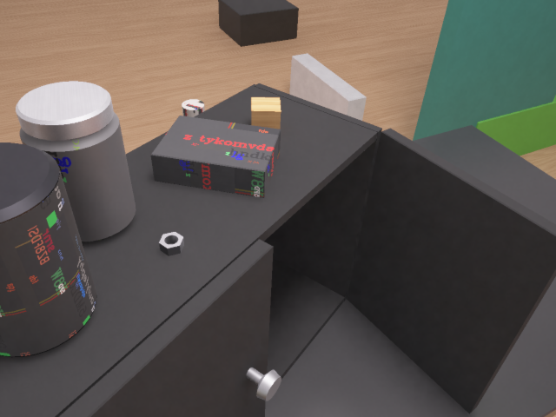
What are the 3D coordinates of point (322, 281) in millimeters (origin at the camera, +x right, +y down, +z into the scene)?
(65, 105, 700)

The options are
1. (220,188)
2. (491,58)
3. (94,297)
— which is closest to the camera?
(94,297)

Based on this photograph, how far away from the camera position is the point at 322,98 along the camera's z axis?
247.5 cm

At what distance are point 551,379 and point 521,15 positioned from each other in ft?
5.463

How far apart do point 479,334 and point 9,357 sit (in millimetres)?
437

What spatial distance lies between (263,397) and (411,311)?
0.790ft

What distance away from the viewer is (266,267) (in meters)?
0.382

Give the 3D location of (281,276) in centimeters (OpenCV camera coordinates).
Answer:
(0.4, 10.1, 71.5)

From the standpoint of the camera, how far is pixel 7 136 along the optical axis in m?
2.390

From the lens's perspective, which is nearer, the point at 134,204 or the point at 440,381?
the point at 134,204

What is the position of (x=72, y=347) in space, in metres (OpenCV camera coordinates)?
(-0.127, 0.086, 0.300)

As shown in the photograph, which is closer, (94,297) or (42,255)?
(42,255)

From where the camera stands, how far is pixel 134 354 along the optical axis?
29.8cm

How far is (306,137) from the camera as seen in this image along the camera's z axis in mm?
501

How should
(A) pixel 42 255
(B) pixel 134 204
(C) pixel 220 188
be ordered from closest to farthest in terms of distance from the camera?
(A) pixel 42 255, (B) pixel 134 204, (C) pixel 220 188

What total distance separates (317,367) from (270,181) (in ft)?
0.952

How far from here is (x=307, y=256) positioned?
693mm

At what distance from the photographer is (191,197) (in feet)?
1.370

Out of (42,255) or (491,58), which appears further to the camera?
(491,58)

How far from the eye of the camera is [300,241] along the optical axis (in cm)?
68.5

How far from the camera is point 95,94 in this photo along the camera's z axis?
0.331 meters

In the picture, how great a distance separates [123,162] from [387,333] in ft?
1.439
